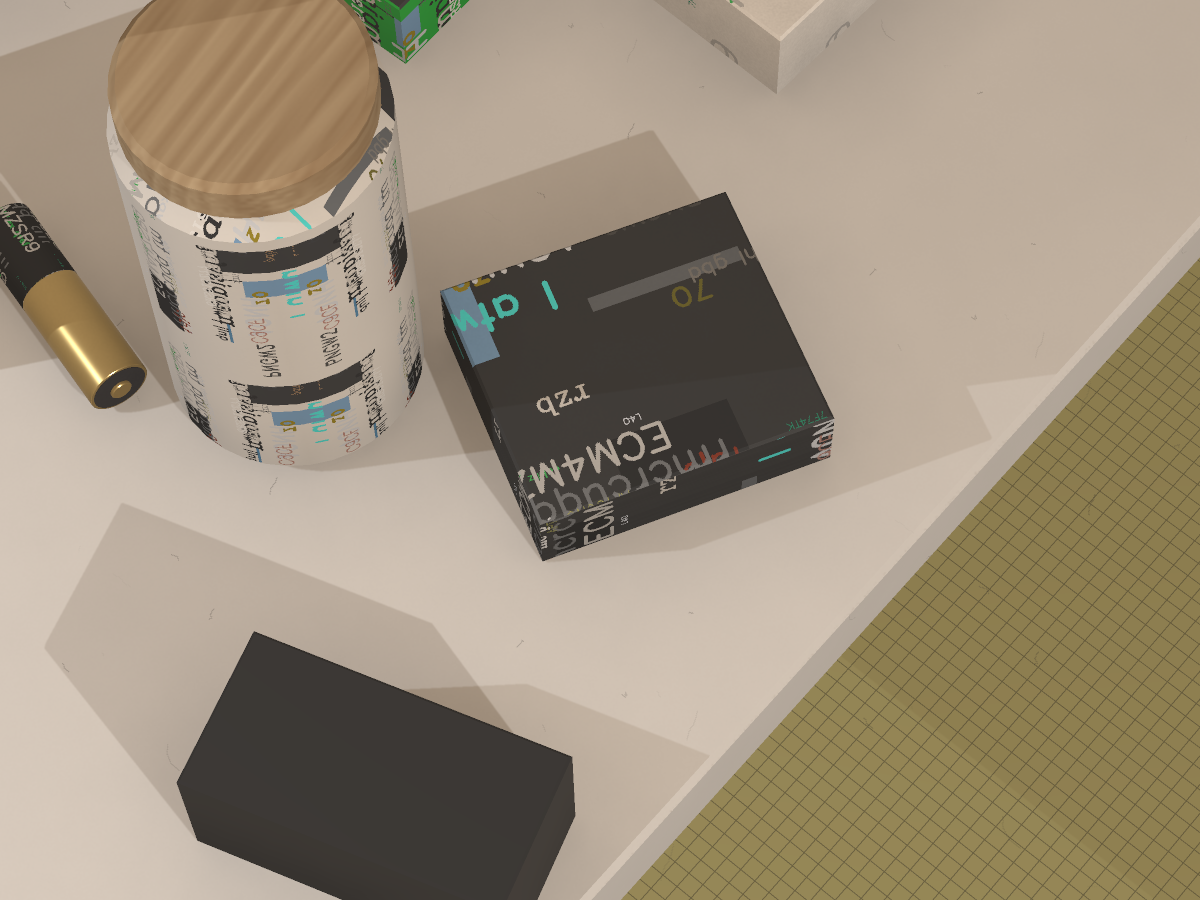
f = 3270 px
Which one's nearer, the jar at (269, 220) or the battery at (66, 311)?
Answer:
The jar.
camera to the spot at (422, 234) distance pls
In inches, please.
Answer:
37.4 inches.
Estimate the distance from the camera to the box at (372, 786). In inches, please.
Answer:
32.5 inches.
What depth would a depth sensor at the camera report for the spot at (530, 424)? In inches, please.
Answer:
35.2 inches.
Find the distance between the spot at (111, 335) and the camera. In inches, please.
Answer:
36.1 inches.
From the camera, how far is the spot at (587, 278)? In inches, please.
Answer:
36.0 inches.
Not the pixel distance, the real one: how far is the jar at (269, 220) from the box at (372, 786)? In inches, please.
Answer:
5.7 inches.
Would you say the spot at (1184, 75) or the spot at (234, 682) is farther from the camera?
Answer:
The spot at (1184, 75).
